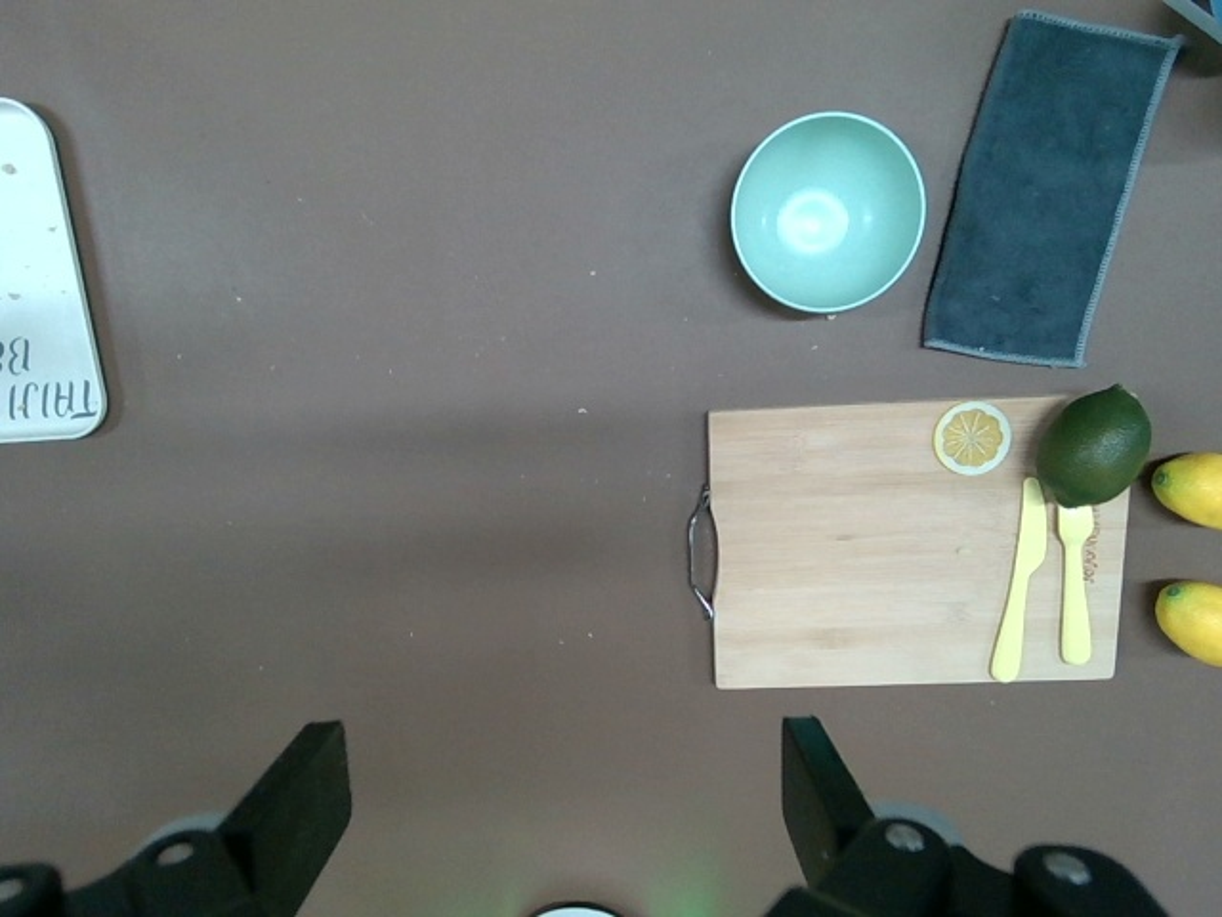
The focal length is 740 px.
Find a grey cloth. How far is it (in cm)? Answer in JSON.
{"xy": [1054, 151], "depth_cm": 53.7}
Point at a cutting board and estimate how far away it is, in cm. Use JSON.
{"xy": [863, 554], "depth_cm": 60.0}
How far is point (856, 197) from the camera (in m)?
0.544
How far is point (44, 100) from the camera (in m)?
0.570
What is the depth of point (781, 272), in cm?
55.3
